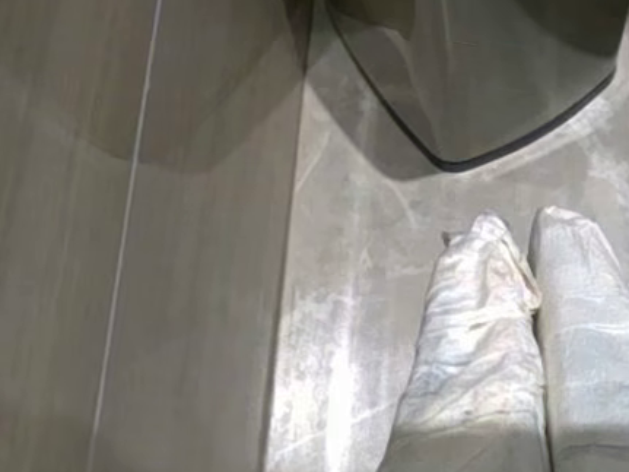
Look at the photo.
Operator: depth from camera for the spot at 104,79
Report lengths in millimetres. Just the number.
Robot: 442
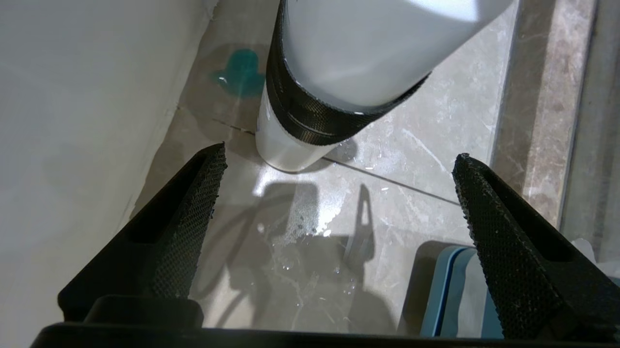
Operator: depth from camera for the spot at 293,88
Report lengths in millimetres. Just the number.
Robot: 123
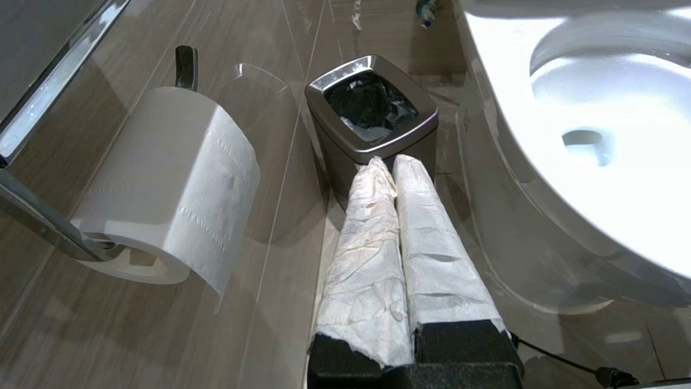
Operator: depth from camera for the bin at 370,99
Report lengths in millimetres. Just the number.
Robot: 790
